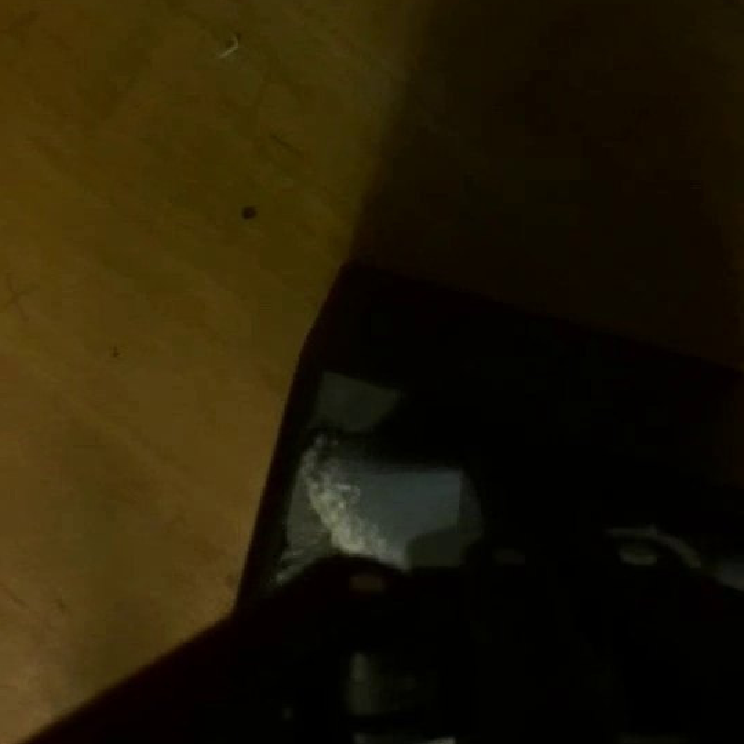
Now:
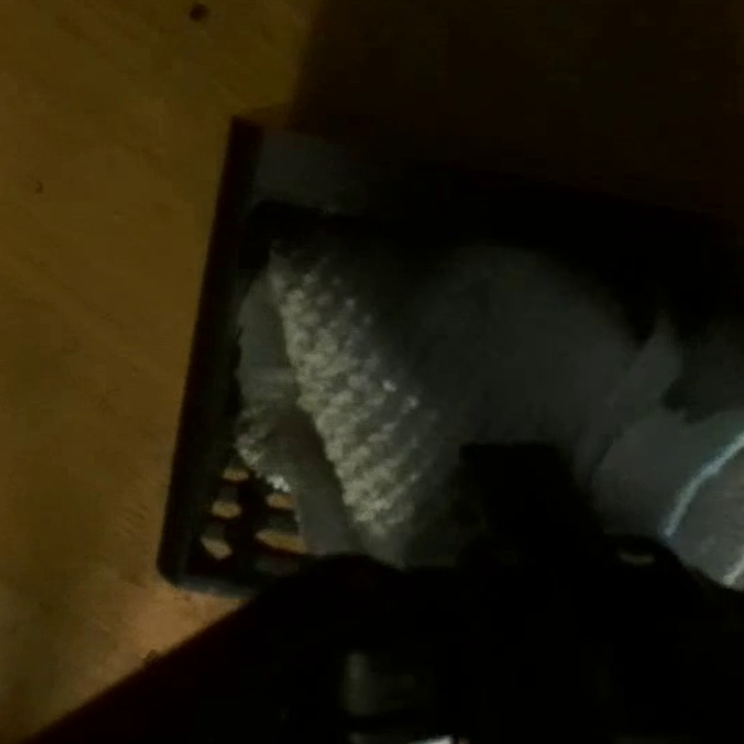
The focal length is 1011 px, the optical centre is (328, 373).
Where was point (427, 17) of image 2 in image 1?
[444, 215]
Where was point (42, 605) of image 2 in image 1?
hidden
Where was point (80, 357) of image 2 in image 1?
[149, 492]
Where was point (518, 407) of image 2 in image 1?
hidden
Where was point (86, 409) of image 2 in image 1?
[153, 535]
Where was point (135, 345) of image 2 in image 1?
[196, 482]
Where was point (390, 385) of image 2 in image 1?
hidden
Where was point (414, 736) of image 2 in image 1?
on the gripper
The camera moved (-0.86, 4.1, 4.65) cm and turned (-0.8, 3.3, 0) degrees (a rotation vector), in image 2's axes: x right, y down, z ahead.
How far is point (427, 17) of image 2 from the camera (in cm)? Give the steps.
Match in image 1: (444, 215)
Lens distortion: small
With the camera's turn undone = (444, 215) rotated by (0.8, -3.3, 0) degrees = (386, 201)
Parallax in y = 201 - 17 = 184 px
Pixels from centre = 201 - 373 = -172 px
Depth = (focal length · move down - pixels from centre · move ahead) / parallax = (1011 · 4.1 - (-172) · 4.65) / 184 = (4145.1 - (-799.8)) / 184 = 4944.9 / 184 = 26.9 cm
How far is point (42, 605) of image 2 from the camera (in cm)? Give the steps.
Match in image 1: hidden, so can't triangulate
Depth by eye ≈ 32.7 cm
